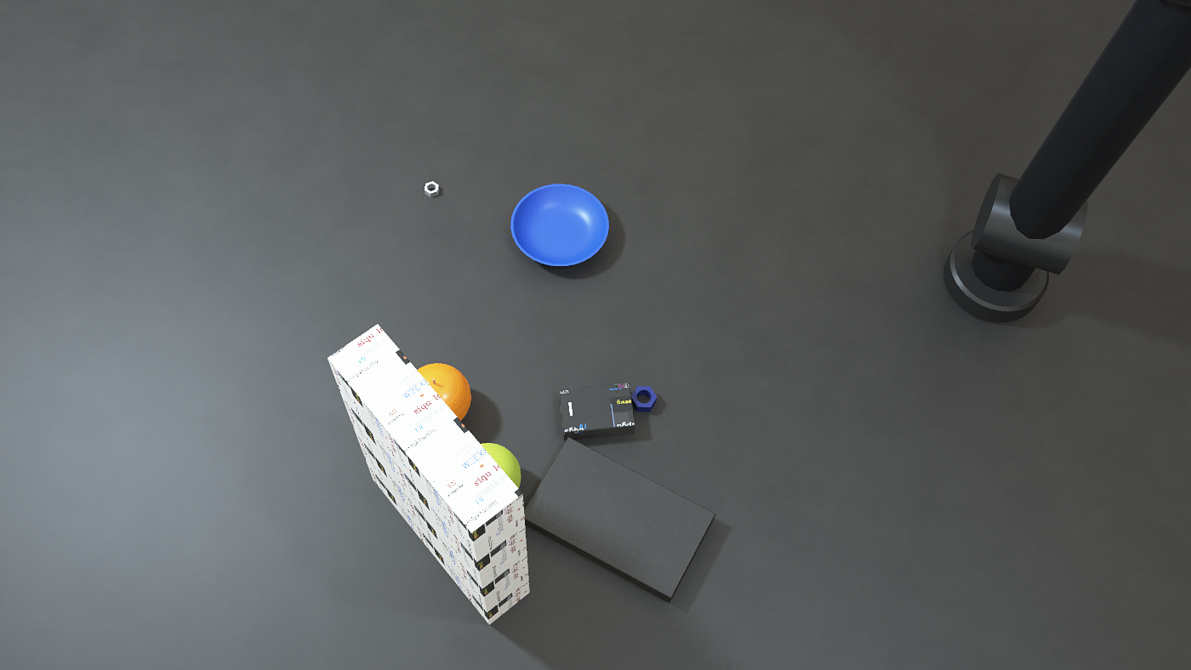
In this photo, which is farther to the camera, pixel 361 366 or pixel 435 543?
pixel 435 543

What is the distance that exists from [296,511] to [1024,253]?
83.6 centimetres

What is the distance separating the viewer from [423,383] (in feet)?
3.35

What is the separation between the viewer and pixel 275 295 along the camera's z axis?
139.4 cm

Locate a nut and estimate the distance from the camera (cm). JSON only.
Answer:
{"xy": [643, 392], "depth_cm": 134.2}

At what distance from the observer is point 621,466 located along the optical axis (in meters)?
1.28

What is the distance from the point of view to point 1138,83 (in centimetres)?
101.4

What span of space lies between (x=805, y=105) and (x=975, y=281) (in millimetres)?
333

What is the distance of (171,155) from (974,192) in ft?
3.31

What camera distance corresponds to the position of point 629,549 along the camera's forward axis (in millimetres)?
1240

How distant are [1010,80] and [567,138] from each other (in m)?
0.60

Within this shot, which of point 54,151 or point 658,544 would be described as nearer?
point 658,544

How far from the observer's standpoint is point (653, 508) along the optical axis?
1.26 meters

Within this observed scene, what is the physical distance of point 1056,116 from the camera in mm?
1554

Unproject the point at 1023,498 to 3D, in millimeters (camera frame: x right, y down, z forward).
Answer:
(470, 180, 1303)

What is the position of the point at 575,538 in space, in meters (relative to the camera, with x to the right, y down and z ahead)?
(-0.021, 0.213, 1.244)

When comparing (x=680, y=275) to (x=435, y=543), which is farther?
(x=680, y=275)

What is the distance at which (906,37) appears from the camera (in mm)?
1611
